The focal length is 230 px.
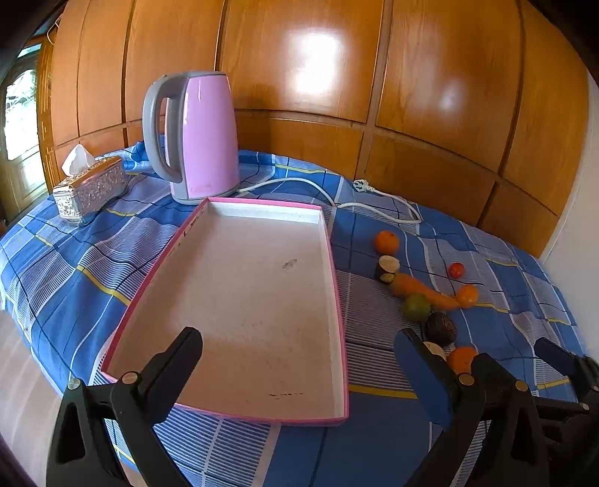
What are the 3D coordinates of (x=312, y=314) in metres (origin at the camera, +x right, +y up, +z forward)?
(0.014, -0.053, 0.224)

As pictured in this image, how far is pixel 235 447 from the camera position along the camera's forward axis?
122 millimetres

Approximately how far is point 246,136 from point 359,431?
1.971 ft

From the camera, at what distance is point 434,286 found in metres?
0.291

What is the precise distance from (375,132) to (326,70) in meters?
0.184

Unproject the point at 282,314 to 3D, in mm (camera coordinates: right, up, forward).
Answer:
(-15, -52, 221)

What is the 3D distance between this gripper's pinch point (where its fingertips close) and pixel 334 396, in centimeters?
7.7

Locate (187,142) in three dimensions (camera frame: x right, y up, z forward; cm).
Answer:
(-17.7, 19.1, 30.4)

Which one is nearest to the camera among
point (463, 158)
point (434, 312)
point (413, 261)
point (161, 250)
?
point (434, 312)

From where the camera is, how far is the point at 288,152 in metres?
0.514

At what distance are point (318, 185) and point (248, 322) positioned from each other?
14.86 inches

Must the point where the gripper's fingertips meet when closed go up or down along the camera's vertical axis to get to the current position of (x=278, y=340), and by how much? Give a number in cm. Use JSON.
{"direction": "down", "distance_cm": 3.6}

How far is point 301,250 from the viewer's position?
30.3 cm

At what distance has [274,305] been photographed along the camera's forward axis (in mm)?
228

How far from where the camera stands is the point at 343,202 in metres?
0.442

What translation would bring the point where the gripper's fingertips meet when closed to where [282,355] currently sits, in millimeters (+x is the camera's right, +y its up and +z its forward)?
(-13, -46, 54)

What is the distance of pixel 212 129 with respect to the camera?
0.314 m

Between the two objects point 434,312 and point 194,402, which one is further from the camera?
point 434,312

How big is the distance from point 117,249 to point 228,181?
230 millimetres

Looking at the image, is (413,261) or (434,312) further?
(413,261)

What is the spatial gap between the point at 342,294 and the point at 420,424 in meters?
0.166

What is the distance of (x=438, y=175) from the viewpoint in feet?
1.517

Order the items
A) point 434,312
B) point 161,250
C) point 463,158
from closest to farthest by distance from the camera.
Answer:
point 434,312, point 161,250, point 463,158

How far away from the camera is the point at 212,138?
1.060ft

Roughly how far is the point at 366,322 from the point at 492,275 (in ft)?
1.050

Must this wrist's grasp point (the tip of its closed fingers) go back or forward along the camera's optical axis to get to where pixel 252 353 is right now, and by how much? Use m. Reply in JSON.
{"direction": "forward", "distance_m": 0.052}

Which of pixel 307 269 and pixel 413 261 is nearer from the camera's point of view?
pixel 307 269
